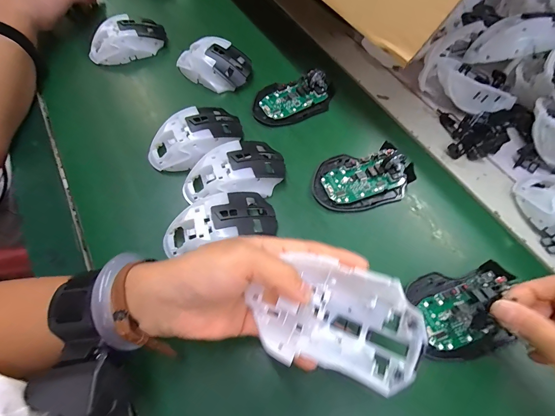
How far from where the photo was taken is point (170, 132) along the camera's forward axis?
1.106 feet

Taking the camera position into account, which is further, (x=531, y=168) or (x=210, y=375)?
(x=531, y=168)

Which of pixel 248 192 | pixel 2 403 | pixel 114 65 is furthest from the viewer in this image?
pixel 114 65

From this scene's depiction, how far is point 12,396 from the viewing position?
0.177 meters

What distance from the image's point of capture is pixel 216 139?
33.8cm

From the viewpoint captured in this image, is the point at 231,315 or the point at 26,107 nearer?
the point at 231,315

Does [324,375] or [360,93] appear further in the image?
[360,93]

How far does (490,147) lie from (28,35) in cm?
61.3

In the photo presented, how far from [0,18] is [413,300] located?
1.894 feet

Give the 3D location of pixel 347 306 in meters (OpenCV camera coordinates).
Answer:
(0.050, 0.071, 0.213)

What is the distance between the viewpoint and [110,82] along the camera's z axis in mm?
421

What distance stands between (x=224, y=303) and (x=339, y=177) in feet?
0.677

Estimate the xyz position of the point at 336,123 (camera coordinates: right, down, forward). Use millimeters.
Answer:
(76, -110, 391)

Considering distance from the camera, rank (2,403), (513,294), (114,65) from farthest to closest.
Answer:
(114,65), (513,294), (2,403)

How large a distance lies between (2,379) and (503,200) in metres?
0.462

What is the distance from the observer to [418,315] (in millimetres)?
188

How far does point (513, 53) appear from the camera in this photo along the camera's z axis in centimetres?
35.3

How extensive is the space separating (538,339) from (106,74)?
0.554m

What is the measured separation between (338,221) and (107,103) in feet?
1.171

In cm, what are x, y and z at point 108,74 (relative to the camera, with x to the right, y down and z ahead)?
(-24.7, -19.4, 42.4)

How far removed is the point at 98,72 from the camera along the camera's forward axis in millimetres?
421

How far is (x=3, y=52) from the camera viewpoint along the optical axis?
1.161 feet

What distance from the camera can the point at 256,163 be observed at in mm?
320
